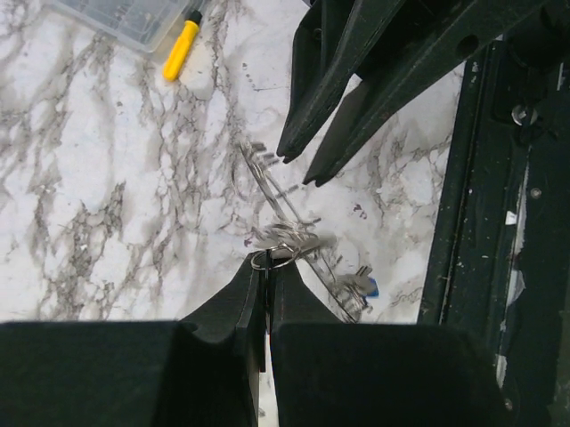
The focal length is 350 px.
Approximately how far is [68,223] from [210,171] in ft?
0.602

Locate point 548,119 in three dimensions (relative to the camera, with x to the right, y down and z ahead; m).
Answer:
(0.318, -0.120, 0.422)

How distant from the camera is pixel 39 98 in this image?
44.7 cm

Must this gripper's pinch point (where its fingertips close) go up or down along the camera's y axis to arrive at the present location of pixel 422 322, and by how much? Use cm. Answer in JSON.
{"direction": "down", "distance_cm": 10.0}

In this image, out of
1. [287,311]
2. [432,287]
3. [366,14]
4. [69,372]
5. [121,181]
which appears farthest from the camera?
[121,181]

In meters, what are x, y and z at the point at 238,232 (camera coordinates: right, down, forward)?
(-0.059, 0.017, 0.411)

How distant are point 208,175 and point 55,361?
1.328 feet

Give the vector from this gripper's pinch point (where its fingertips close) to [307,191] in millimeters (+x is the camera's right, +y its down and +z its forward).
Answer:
(30, -50, 269)

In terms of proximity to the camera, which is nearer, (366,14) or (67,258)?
(366,14)

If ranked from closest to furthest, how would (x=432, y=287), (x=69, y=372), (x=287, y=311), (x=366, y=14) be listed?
1. (x=69, y=372)
2. (x=287, y=311)
3. (x=366, y=14)
4. (x=432, y=287)

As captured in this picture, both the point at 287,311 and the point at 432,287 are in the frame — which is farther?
the point at 432,287

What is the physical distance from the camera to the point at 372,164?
0.422 metres

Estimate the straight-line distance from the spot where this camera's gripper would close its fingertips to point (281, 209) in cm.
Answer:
26.7

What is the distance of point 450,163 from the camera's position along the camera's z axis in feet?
1.383

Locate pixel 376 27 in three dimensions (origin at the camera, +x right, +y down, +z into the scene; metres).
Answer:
(0.034, -0.073, 0.132)

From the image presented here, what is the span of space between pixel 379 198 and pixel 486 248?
13.6 centimetres

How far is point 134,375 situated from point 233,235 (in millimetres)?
384

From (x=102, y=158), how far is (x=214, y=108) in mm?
152

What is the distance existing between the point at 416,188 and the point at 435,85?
0.449ft

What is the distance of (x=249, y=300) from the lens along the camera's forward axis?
0.092 meters

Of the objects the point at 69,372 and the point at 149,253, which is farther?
the point at 149,253

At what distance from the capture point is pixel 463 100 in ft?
1.426

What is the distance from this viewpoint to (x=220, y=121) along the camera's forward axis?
43.5cm

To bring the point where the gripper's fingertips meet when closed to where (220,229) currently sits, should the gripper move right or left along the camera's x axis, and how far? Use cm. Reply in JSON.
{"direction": "left", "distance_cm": 7.3}

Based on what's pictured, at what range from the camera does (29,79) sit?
45.2cm

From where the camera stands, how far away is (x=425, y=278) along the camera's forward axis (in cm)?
39.9

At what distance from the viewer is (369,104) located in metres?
0.146
